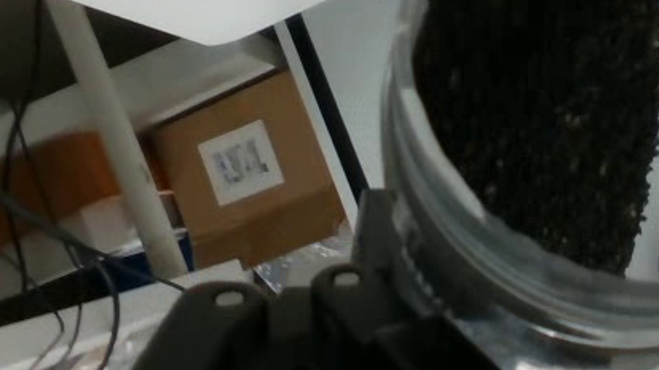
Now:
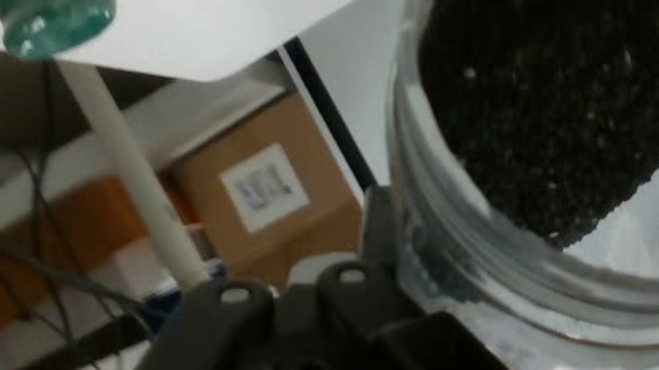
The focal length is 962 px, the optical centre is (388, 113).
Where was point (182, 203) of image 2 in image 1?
[157, 167]
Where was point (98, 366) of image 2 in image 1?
[59, 315]
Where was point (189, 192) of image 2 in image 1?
[164, 157]
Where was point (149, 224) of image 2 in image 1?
[122, 183]
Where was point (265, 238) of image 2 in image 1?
[235, 212]
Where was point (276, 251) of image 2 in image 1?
[245, 226]
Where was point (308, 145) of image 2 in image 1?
[291, 126]
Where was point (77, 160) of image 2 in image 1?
[58, 110]
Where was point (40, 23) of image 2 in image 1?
out of view
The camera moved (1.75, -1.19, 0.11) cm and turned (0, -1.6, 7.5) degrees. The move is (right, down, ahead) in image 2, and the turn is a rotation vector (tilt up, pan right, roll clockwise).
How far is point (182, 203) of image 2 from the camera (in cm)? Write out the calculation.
In image 1: (157, 167)
Lens distortion: small
With the camera's turn undone = (157, 167) rotated by (0, 1.6, -7.5) degrees = (194, 194)
Shift in x = 194 − 182 = 12 px
Pixels from centre = 194 − 388 = -194 px
Depth = (focal length × move right − pixels from centre × move ahead) ÷ shift = (962 × 1.75 − (-194) × 0.11) ÷ 12 = (1683.5 − (-21.34)) ÷ 12 = 1704.84 ÷ 12 = 142.1 cm
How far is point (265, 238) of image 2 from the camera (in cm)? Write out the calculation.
In image 1: (235, 212)
Lens distortion: small
With the camera's turn undone = (235, 212) rotated by (0, 1.6, -7.5) degrees = (277, 229)
Shift in x = 277 − 265 = 12 px
Pixels from centre = 277 − 388 = -111 px
Depth = (focal length × move right − pixels from centre × move ahead) ÷ shift = (962 × 1.75 − (-111) × 0.11) ÷ 12 = (1683.5 − (-12.21)) ÷ 12 = 1695.71 ÷ 12 = 141.3 cm
